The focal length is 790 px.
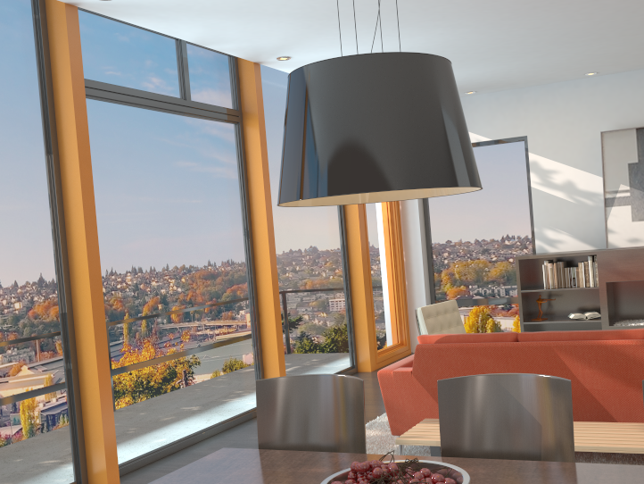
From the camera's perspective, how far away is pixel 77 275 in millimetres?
5223

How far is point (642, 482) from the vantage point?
7.42 ft

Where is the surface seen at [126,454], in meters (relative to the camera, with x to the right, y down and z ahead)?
(-1.37, 1.49, 5.62)

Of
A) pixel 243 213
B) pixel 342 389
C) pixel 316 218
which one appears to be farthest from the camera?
pixel 316 218

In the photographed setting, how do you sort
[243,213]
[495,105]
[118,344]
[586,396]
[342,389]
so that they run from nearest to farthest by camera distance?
[342,389], [586,396], [118,344], [243,213], [495,105]

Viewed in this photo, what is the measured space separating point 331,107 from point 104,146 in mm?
4030

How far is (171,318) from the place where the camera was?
6.17 meters

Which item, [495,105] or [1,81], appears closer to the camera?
[1,81]

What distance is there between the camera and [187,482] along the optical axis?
107 inches

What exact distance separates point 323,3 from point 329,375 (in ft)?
10.6

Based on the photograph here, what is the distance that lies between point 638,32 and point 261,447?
18.5 ft

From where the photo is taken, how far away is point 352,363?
8897mm

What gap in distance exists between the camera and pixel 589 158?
9.06 metres

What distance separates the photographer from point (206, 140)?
22.2 feet

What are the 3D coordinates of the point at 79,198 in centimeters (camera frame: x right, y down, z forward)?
(-155, -28, 518)

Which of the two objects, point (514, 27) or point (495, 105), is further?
point (495, 105)

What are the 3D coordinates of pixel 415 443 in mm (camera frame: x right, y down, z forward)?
(519, 1120, 4360)

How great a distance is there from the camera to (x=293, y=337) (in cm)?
778

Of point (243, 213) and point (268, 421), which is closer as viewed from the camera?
point (268, 421)

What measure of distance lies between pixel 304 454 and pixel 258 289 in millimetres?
4320

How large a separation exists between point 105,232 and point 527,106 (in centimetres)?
567

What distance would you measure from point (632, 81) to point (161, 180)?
18.3 ft

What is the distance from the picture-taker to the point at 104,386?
5.22m
